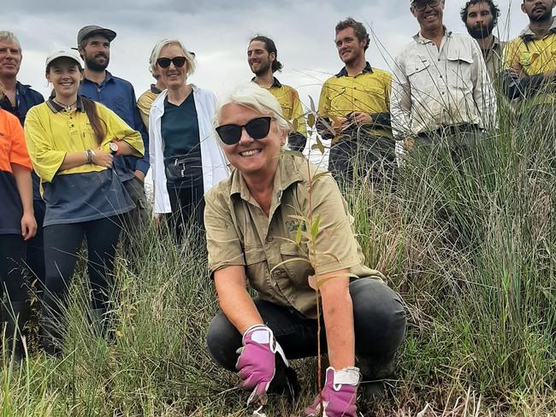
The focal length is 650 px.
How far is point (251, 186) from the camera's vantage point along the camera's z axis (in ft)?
9.52

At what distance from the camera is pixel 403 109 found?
13.9 feet

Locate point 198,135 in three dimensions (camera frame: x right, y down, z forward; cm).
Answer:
(-57, -53, 470)

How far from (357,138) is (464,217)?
975 mm

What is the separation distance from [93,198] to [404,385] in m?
2.41

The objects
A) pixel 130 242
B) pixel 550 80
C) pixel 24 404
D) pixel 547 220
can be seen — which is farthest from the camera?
pixel 130 242

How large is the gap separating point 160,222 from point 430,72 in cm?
218

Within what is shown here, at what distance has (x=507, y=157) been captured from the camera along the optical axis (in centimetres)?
345

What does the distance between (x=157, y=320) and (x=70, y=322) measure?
483mm

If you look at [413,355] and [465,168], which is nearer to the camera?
[413,355]

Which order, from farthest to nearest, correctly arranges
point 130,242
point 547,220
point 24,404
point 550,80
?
1. point 130,242
2. point 550,80
3. point 547,220
4. point 24,404

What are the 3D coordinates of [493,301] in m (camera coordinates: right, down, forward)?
(0.94, 0.40, 2.82)

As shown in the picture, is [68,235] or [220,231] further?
[68,235]

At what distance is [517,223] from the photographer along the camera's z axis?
306 centimetres

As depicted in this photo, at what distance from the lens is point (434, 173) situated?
381 cm

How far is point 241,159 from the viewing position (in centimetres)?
279

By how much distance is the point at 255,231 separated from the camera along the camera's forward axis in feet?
9.61

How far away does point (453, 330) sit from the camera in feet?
9.62

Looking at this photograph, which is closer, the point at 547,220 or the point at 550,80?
the point at 547,220

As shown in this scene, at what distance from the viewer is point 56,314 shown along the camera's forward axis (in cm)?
410

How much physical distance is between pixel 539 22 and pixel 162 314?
373 cm

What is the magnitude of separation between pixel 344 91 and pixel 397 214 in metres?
1.37

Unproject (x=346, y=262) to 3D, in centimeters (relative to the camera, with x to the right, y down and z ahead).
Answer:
(28, 22, 263)
